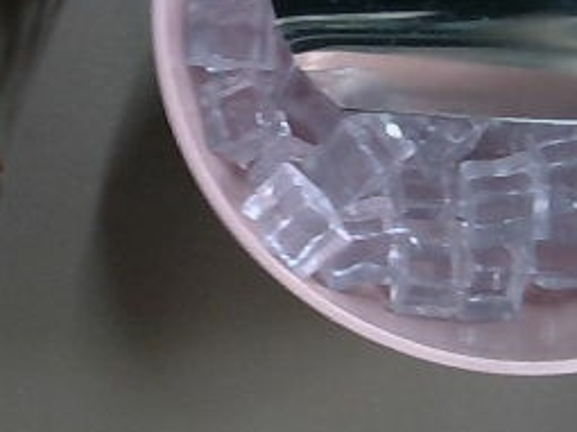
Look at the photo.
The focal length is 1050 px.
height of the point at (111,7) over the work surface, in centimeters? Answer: The point at (111,7) is 0.0 centimetres above the work surface.
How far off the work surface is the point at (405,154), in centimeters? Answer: Relative to the work surface, the height of the point at (405,154) is 6.2 centimetres.
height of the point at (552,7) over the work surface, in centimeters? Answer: Relative to the work surface, the height of the point at (552,7) is 10.7 centimetres.
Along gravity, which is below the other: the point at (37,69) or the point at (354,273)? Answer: The one that's lower is the point at (37,69).
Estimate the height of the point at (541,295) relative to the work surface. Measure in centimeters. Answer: Relative to the work surface, the height of the point at (541,295) is 5.7 centimetres.
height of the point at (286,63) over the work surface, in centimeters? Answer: Measured up from the work surface, the point at (286,63) is at 6.2 centimetres.
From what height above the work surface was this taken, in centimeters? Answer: The lens's height over the work surface is 37.0 centimetres.
